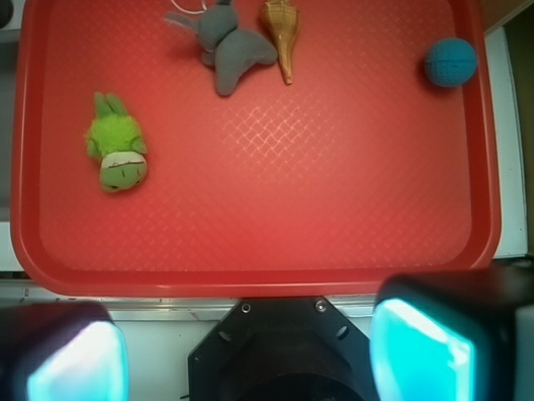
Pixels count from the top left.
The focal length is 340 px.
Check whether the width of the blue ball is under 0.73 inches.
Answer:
no
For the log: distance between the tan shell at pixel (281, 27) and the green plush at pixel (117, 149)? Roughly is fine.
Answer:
The segment joining the tan shell and the green plush has a length of 6 inches.
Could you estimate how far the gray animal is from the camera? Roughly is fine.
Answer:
The camera's distance to the gray animal comes out to 10 inches.
